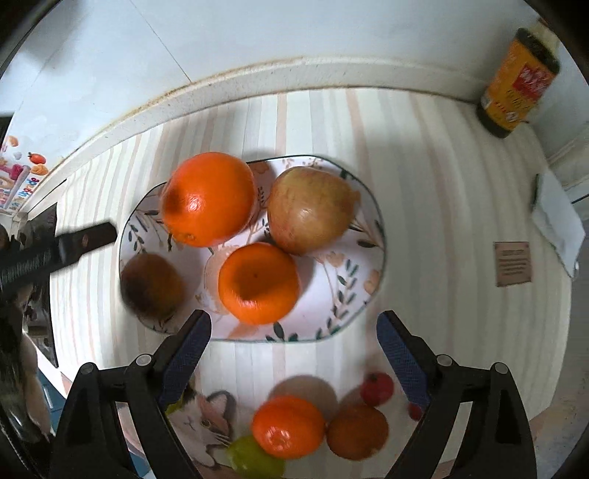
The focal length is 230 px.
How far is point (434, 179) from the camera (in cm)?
19.7
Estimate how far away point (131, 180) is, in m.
0.262
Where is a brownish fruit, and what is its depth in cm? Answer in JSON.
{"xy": [357, 431], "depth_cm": 13.2}
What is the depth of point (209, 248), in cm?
21.5
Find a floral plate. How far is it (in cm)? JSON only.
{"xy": [331, 291], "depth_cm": 18.7}
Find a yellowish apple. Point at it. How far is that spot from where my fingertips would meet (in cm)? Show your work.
Where the fingertips would meet: pixel (295, 313), depth ≈ 12.9 cm
Yellowish apple: pixel (311, 208), depth ≈ 14.3 cm
Ahead = object depth - fingertip depth = 14.3 - 12.9 = 1.4 cm
Right of the fingertips ≈ 1.0 cm
Down from the fingertips ≈ -6.3 cm
Distance = √(ahead² + right² + down²) = √(1.4² + 1.0² + (-6.3)²) = 6.5 cm
